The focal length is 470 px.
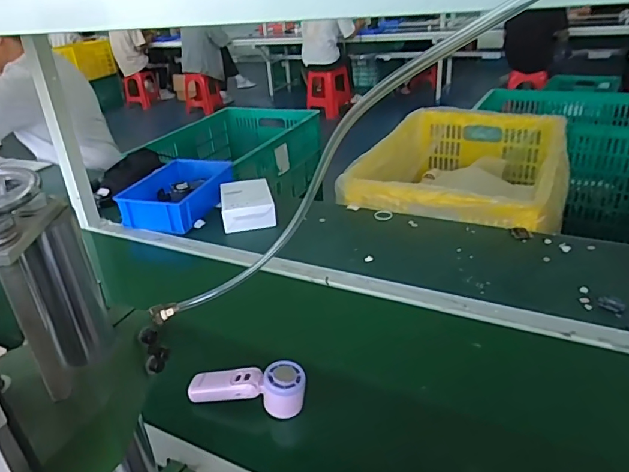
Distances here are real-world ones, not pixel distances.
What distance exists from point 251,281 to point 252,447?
319 mm

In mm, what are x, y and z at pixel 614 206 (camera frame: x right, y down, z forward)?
(945, -94, 1555)

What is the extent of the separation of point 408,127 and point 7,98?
1347 millimetres

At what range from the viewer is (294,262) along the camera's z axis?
3.126 feet

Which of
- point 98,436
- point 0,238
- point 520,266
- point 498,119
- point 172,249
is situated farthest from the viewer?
point 498,119

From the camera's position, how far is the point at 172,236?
3.616 ft

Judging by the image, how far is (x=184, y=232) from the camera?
1.12 meters

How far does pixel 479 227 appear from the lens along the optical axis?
1.07m

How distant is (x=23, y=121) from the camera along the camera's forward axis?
5.199ft

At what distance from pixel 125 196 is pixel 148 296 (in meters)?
0.26

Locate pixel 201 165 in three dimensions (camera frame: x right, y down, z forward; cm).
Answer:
(-32.7, -20.3, 134.3)

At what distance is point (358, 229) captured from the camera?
3.548 ft

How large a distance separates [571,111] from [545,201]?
1451 mm

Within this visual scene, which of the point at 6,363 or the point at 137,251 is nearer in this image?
the point at 6,363

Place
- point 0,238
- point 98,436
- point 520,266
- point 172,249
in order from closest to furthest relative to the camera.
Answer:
1. point 0,238
2. point 98,436
3. point 520,266
4. point 172,249

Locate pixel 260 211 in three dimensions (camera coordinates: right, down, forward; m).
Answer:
(-0.128, -0.057, 1.105)

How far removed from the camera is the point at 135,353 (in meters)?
0.39

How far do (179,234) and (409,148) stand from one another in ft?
2.64

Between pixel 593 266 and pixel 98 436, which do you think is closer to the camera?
pixel 98 436

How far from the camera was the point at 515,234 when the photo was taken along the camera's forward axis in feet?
3.38

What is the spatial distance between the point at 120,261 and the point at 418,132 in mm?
1038

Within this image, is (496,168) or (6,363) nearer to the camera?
(6,363)

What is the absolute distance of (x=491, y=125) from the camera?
1533 millimetres
